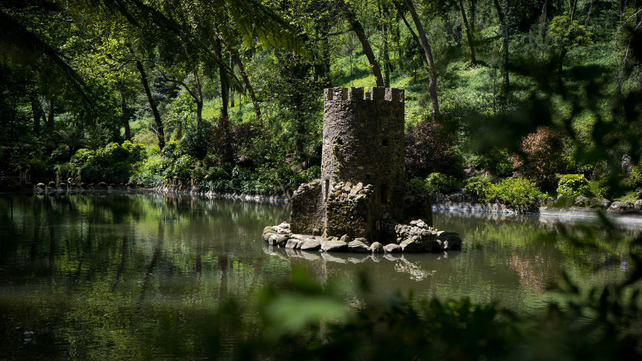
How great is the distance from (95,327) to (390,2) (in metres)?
21.4

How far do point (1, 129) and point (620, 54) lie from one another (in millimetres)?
14452

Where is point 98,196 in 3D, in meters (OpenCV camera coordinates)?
(-12.19, 0.89, 25.78)

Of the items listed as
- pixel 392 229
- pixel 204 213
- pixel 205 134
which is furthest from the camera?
pixel 205 134

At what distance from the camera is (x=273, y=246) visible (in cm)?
1288

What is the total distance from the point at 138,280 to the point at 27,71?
5975 millimetres

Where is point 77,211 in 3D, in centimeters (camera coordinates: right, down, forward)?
(-986, 127, 1909)

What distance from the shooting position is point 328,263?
1085cm

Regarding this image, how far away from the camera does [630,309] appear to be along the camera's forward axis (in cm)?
113

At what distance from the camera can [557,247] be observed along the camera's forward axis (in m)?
12.6

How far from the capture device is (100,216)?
58.6 ft

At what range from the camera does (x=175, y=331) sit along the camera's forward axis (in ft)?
4.00

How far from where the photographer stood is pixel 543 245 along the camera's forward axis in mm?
12477

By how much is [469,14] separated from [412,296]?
35.6 meters

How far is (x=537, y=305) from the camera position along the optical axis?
7332 millimetres

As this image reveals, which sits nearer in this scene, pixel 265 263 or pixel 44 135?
pixel 265 263

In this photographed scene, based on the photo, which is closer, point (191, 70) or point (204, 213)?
point (191, 70)

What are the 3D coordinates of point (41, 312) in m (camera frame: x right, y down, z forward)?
(-4.27, 2.01, 7.18)

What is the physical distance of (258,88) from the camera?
86.1ft

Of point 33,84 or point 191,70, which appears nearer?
point 191,70

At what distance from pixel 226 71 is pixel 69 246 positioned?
10.7 metres

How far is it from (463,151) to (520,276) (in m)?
9.38

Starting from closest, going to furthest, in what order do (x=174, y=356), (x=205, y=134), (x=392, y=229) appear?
(x=174, y=356) → (x=392, y=229) → (x=205, y=134)
